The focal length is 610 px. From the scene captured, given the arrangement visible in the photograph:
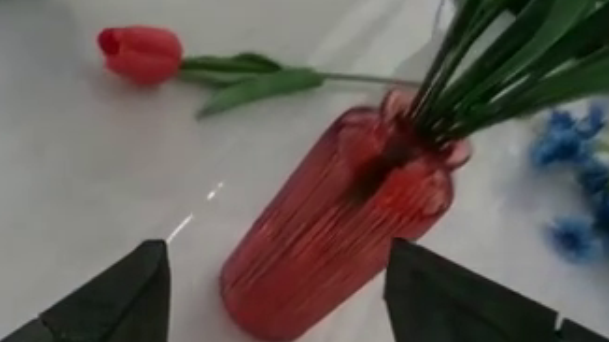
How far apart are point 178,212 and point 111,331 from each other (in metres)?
0.24

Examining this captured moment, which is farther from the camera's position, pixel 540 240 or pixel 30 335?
pixel 540 240

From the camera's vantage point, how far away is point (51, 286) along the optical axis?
24.9cm

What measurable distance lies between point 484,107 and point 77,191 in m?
0.19

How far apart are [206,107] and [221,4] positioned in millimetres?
108

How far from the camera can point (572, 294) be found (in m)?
0.41

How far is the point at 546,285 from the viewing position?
15.84 inches

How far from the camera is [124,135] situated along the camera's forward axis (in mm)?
314

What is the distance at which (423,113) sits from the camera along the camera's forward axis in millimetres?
200

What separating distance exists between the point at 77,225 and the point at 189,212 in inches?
2.28

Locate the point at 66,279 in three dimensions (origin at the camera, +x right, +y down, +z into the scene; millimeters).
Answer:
(-104, 47, 254)

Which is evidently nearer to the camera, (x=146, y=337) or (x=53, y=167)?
(x=146, y=337)

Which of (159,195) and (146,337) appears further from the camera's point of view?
(159,195)

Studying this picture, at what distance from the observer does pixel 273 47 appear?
0.42m

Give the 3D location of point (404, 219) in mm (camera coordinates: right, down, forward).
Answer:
(34, 17, 221)

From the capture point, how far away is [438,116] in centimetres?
19.8

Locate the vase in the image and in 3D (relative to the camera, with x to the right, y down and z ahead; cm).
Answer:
(335, 223), at (1.0, 1.9, 22.6)

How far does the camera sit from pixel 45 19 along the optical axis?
0.34m
